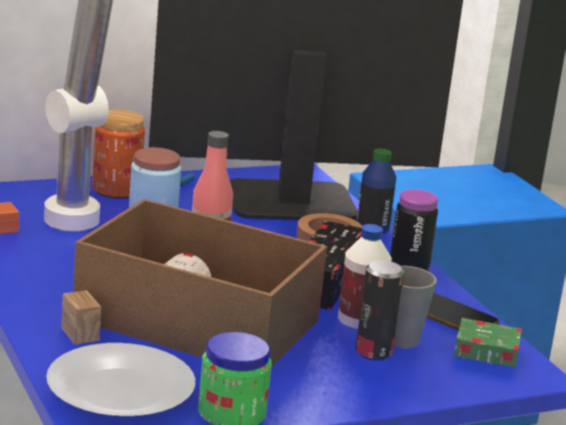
(1) Quick one: depth of the surface at (423, 312)? Tell me briefly.
Solution: Roughly 2.03 m.
(2) Tell me the distance from the viewpoint to the cup at (413, 305). Tell me briefly.
Solution: Estimated at 2.02 m.
(3) hey which is further back, the jar at (234, 380) or the bottle at (378, 191)
Tell me briefly.
Solution: Probably the bottle.
(4) I need the actual distance from the jar at (234, 380) to the bottle at (378, 191), not the on-screen one. Answer in a sentence.
Solution: My estimate is 0.72 m.
(5) Camera-wise, the surface at (69, 104) or the surface at (125, 396), which is closer? Answer in a sentence.
Solution: The surface at (125, 396) is closer to the camera.
(6) What's the length of the vector from the block at (80, 317) to the cup at (413, 305)? Answer in a sentence.
Solution: I'd say 0.47 m.
